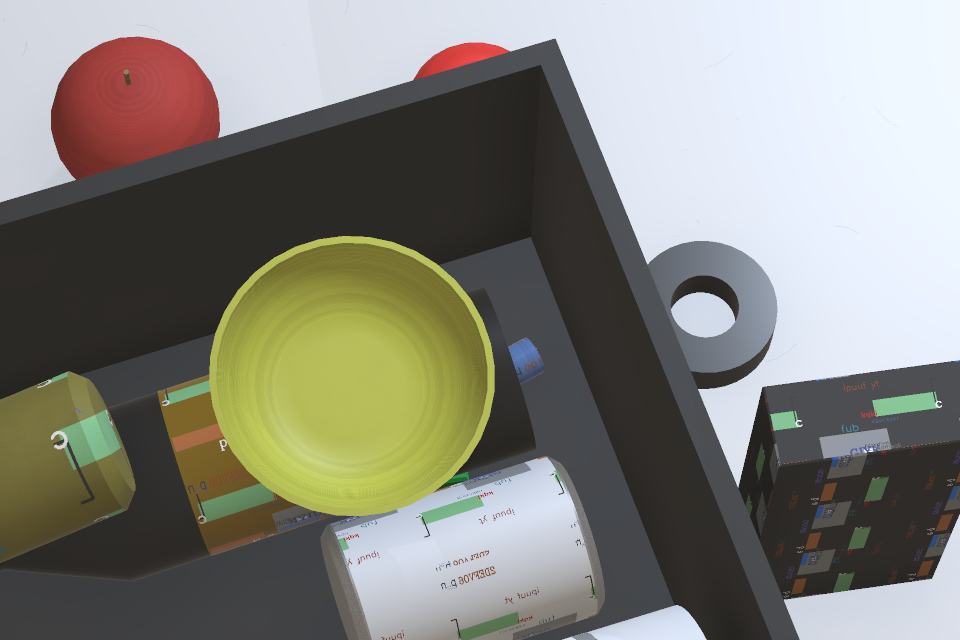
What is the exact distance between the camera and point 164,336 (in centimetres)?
141.8

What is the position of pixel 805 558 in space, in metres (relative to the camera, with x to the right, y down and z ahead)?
(0.143, 0.104, 1.336)

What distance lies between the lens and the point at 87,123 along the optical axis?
140.8 cm

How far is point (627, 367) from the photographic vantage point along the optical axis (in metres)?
1.319

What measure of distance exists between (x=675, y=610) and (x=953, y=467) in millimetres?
129

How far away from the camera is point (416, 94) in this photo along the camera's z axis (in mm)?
1298

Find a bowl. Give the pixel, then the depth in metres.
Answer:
(352, 376), 1.303 metres

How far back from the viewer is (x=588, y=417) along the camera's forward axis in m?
1.418

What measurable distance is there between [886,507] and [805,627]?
10.8cm

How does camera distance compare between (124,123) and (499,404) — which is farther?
(124,123)

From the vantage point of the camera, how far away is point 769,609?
3.947 ft

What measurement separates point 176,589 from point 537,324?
211 millimetres

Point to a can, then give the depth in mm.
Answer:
(469, 561), 1310 mm

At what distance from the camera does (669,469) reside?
4.253ft

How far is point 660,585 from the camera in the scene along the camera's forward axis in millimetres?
1384

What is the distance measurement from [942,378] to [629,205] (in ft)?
0.863

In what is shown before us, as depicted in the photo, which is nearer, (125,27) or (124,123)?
(124,123)

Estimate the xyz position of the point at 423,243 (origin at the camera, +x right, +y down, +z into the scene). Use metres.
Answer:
(-0.026, -0.036, 1.423)

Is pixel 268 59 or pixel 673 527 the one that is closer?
pixel 673 527
